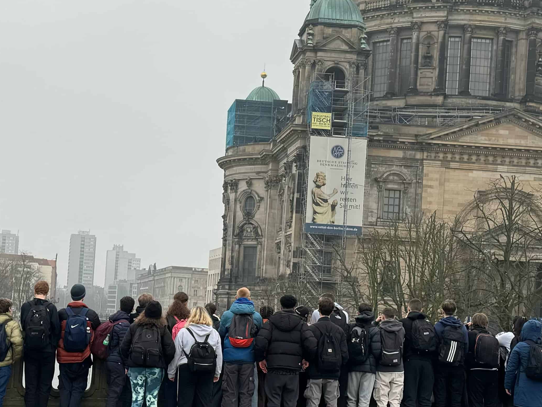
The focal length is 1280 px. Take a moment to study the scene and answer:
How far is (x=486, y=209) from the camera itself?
79.2m

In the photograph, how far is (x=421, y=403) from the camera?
1700 centimetres

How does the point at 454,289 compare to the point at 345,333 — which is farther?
the point at 454,289

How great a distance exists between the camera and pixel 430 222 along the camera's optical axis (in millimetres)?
57983

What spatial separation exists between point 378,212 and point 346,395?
62854 mm

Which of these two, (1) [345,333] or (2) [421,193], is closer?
(1) [345,333]

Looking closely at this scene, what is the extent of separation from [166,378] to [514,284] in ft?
91.8

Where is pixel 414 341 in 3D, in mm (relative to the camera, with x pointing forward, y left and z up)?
(16737, -1826, -1757)

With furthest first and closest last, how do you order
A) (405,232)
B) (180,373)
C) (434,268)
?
(405,232) → (434,268) → (180,373)

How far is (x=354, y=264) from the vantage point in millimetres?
73270

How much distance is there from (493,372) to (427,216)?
61.6 m

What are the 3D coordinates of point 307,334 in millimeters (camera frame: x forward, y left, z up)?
(15788, -440, -1584)

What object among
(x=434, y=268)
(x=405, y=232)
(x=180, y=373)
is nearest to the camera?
(x=180, y=373)

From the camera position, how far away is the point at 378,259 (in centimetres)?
5180

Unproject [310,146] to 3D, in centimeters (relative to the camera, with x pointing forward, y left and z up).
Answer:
(7636, -231, 339)

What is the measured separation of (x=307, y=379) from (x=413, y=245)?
36.3 m

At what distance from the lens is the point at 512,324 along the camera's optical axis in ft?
73.6

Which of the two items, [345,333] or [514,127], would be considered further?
[514,127]

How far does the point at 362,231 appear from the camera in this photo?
7674cm

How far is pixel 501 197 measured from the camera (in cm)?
6174

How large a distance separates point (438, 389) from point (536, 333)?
164 centimetres

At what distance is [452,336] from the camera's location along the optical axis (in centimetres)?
1674

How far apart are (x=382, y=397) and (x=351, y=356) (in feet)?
2.76
